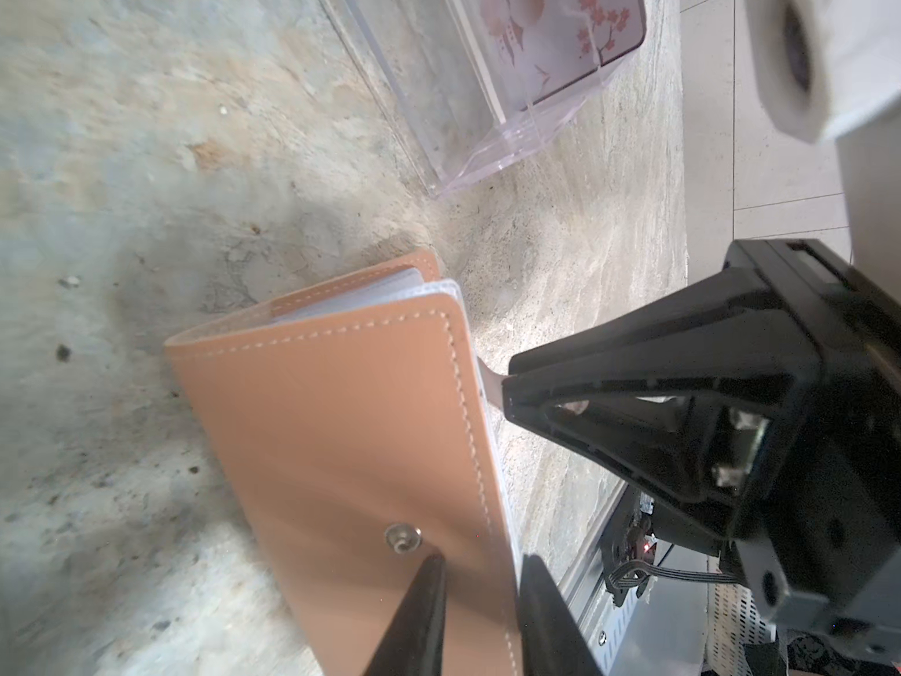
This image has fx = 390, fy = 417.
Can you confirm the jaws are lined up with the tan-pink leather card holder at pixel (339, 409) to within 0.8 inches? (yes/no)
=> no
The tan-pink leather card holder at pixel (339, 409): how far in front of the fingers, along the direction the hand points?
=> 0.011 meters in the pointing direction.
